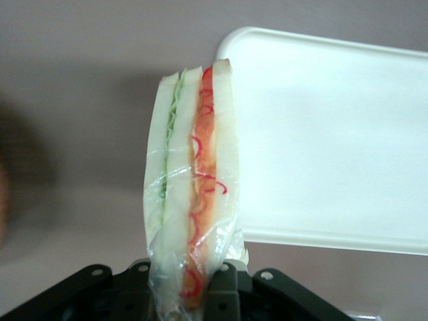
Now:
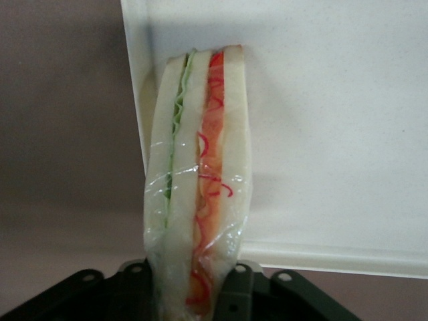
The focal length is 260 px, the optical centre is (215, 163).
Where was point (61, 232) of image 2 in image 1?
[127, 219]
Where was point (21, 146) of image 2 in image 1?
[123, 157]
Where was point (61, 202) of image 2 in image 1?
[135, 197]
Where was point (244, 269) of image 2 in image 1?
on the gripper
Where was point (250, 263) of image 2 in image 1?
on the gripper
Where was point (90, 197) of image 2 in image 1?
hidden
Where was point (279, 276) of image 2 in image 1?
on the gripper
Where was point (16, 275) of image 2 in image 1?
[77, 255]
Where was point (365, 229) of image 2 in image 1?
[324, 220]
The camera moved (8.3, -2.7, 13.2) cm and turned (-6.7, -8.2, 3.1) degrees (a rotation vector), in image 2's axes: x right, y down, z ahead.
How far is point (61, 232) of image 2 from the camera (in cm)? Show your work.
Match in image 1: (127, 219)
Lens distortion: small
Corrected for the turn = (127, 219) rotated by (6.7, 8.2, -3.1) degrees = (170, 190)
Parallax in x = 170 - 61 = 109 px
Pixels from centre = 170 - 215 = -45 px
Depth = (focal length * move right - pixels from centre * move ahead) / parallax = (260 * 8.3 - (-45) * 13.2) / 109 = (2158 - (-594)) / 109 = 2752 / 109 = 25.2 cm
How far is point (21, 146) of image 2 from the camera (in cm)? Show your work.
Match in image 1: (123, 157)
Lens distortion: small
Corrected for the turn = (123, 157) rotated by (6.7, 8.2, -3.1) degrees = (162, 131)
Parallax in x = 162 - 21 = 141 px
Pixels from centre = 162 - 215 = -53 px
Depth = (focal length * move right - pixels from centre * move ahead) / parallax = (260 * 8.3 - (-53) * 13.2) / 141 = (2158 - (-699.6)) / 141 = 2857.6 / 141 = 20.3 cm
